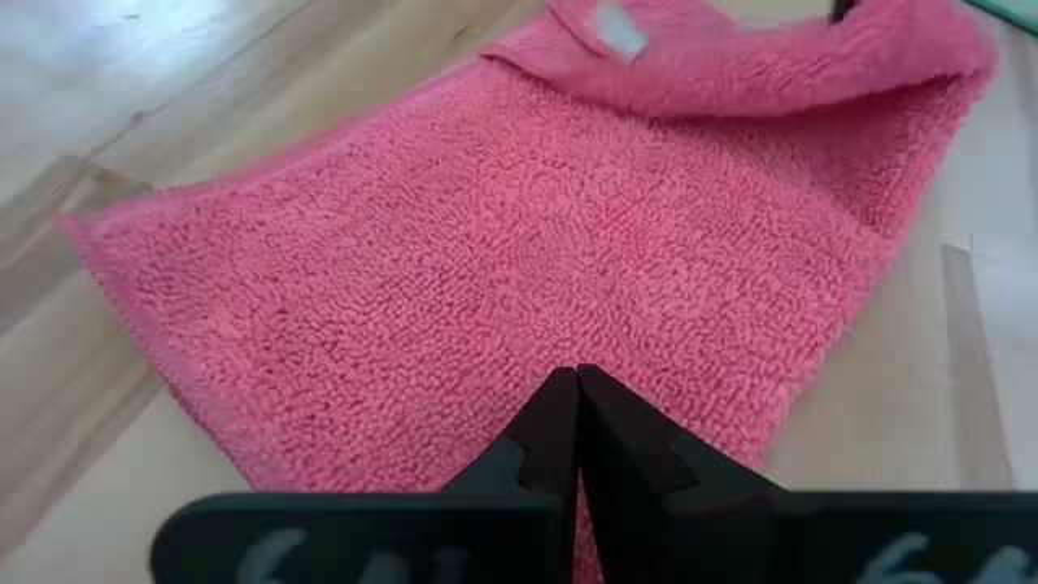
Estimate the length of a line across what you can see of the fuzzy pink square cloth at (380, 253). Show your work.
Real size ≈ 22.7 cm
Endpoints: (95, 275), (911, 213)
Apparent size = √((911 - 95)² + (275 - 213)²) = 818 px
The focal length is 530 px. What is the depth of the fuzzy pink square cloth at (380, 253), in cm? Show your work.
Depth = focal length × real size / apparent size = 530 × 22.7 / 818 = 14.7 cm
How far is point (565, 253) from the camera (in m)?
0.14
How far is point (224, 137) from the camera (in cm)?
17.0
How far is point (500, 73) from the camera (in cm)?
18.8
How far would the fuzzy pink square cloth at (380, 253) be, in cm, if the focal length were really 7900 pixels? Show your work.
Depth = focal length × real size / apparent size = 7900 × 22.7 / 818 = 219.2 cm
